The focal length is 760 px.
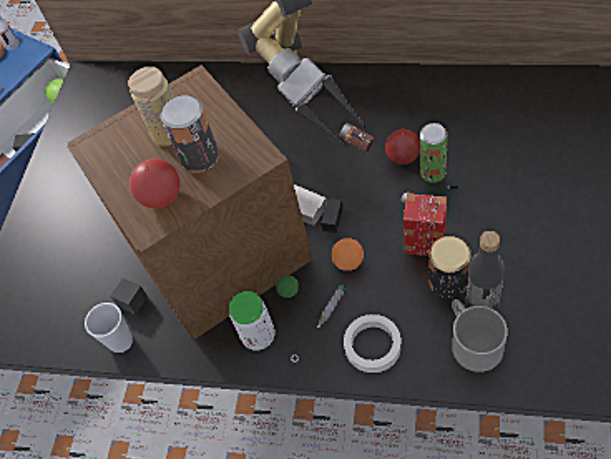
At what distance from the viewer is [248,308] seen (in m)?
1.331

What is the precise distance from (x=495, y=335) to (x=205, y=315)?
0.531 meters

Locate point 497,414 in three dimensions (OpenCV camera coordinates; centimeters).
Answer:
(54.6, 52.7, 217.2)

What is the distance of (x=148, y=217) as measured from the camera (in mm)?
1214

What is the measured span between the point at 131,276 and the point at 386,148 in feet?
1.911

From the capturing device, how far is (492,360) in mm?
1306

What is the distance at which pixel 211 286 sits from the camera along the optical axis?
4.471 feet

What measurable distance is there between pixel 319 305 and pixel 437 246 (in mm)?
256

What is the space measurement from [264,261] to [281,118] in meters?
0.436

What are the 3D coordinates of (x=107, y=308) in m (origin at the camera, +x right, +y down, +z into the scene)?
(-0.367, 0.146, 1.419)

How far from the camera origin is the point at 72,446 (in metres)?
2.298

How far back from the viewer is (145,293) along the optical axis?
150.5 cm

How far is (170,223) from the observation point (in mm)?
1201

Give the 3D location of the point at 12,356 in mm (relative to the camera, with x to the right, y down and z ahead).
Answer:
(-566, 245, 1486)

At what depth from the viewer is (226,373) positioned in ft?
4.613

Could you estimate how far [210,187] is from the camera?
122.9cm
